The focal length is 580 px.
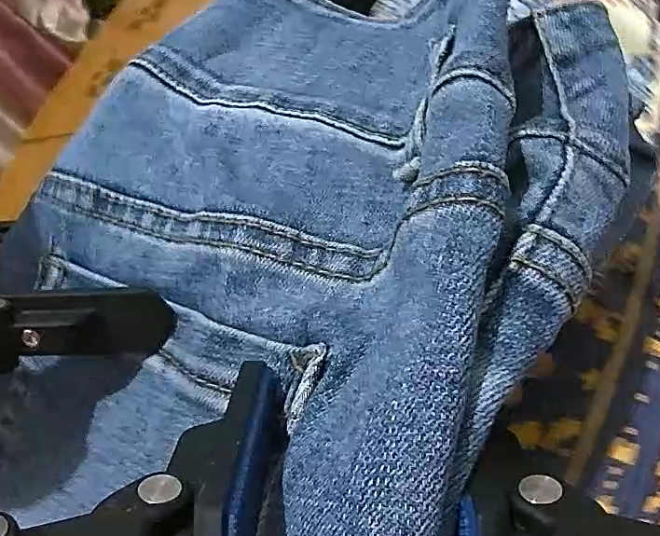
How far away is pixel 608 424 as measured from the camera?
142 mm

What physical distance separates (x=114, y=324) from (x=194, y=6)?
70.0 centimetres

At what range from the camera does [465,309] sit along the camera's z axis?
0.092 metres

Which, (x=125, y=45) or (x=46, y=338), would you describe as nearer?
(x=46, y=338)

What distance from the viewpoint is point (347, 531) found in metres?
0.080

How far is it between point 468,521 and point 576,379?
8.9cm

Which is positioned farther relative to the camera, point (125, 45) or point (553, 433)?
point (125, 45)

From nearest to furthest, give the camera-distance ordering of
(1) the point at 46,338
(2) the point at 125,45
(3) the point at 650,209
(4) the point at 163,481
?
(4) the point at 163,481 → (1) the point at 46,338 → (3) the point at 650,209 → (2) the point at 125,45

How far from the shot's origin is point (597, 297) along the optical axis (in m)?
0.165

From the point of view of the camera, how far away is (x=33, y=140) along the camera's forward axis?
79.0cm

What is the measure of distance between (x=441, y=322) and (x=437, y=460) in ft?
0.073

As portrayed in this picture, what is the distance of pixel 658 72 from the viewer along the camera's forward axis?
0.224 meters

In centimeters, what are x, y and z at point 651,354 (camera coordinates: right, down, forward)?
(9.6, 2.7, 15.2)

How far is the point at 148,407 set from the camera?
144mm

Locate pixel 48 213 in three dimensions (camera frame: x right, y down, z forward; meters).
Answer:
(-0.087, -0.016, 0.162)

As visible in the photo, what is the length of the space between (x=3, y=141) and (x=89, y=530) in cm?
174.7

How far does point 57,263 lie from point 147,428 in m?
0.058

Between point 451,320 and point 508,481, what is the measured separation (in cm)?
2.8

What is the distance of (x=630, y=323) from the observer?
0.159m

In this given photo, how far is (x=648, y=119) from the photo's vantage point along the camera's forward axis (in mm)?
211

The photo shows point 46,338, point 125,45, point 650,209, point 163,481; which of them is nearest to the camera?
point 163,481

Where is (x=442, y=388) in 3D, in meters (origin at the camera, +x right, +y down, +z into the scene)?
(0.017, 0.018, 0.086)

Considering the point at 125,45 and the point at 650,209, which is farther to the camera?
the point at 125,45
